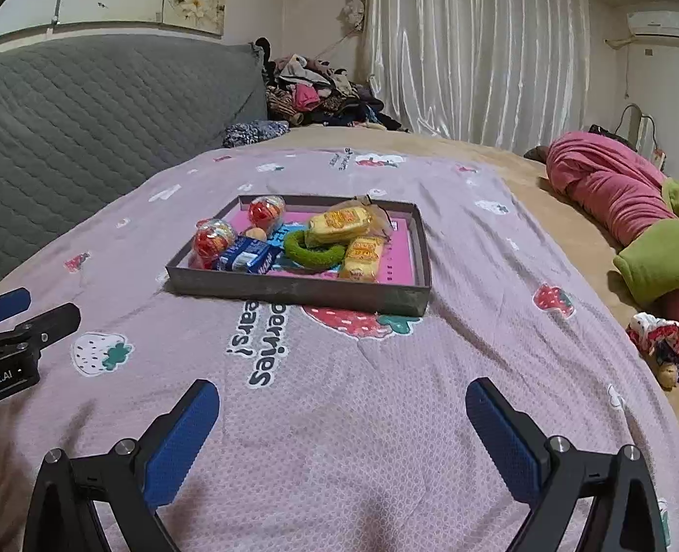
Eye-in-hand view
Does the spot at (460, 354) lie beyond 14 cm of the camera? yes
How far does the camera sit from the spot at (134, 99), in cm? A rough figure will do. 67 cm or so.
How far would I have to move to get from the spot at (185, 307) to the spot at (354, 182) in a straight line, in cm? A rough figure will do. Somewhere around 43 cm.
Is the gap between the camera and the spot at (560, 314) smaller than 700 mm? yes
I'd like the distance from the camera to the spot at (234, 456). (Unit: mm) Maybe 160 mm.
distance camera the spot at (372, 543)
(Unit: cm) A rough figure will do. It's 12 cm away.
